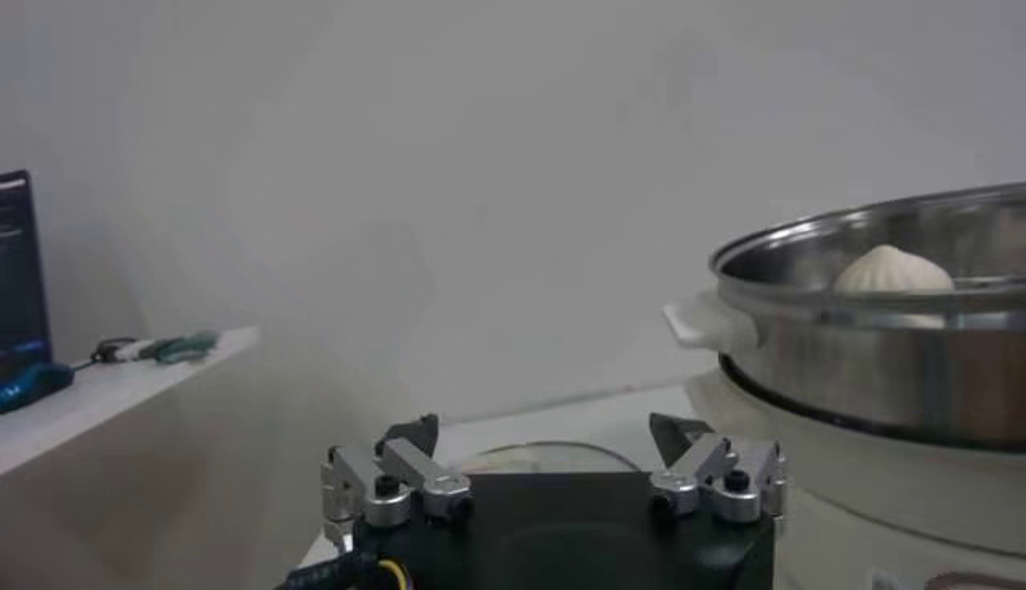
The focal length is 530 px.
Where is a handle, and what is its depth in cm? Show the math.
Position in the image: (710, 326)
Edge pixels: (667, 322), (752, 322)
Apparent size = 752 - 667 = 85 px
Actual size ~ 5.4 cm
Distance = focal length * actual size / apparent size = 530 * 5.4 / 85 = 33.7 cm
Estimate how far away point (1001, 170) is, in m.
0.635
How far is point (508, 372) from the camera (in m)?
0.738
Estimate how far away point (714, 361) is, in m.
0.711
